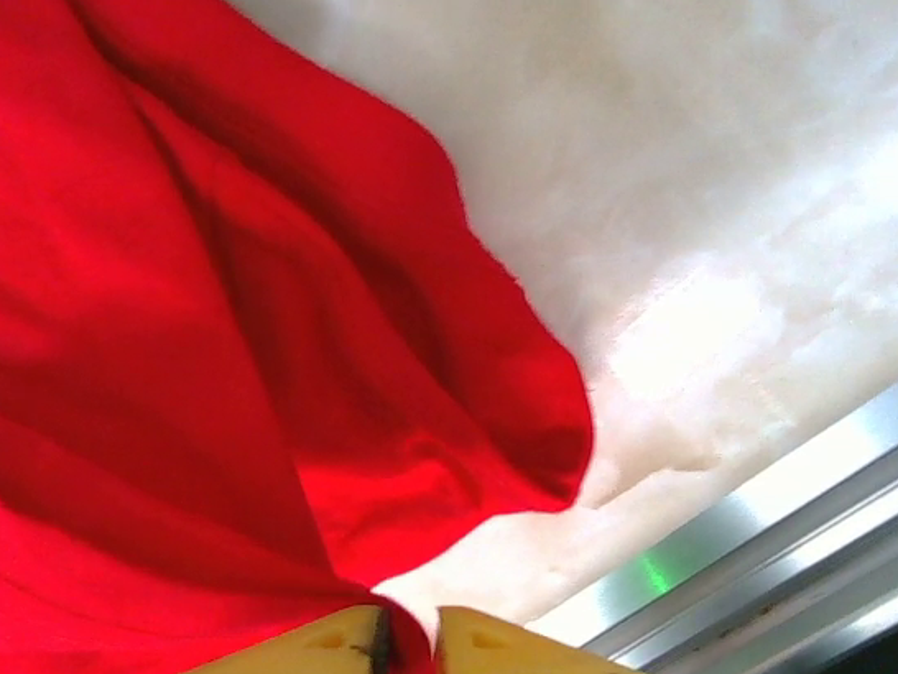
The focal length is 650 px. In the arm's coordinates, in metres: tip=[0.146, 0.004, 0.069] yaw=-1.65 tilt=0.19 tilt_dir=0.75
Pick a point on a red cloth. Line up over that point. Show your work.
Red cloth: at (127, 321)
Spot straight below the gripper: (438, 489)
Gap right in the picture ≈ -0.063 m
Gap up in the picture ≈ 0.036 m
Picture right, in the arm's axes = (cos(yaw), sin(yaw)) = (cos(-1.65), sin(-1.65)) = (-0.079, -0.997)
Picture up, in the arm's axes = (-sin(yaw), cos(yaw)) = (0.997, -0.079)
Move = gap right × picture right + gap up × picture up = -0.063 × (-0.079, -0.997) + 0.036 × (0.997, -0.079) = (0.041, 0.060) m
Goal = tip + move = (0.146, 0.004) + (0.041, 0.060) = (0.187, 0.064) m
Length of the move = √(0.041² + 0.060²) = 0.073 m
Lined up to begin with (within 0.02 m)? 0.073 ≥ 0.02, so no
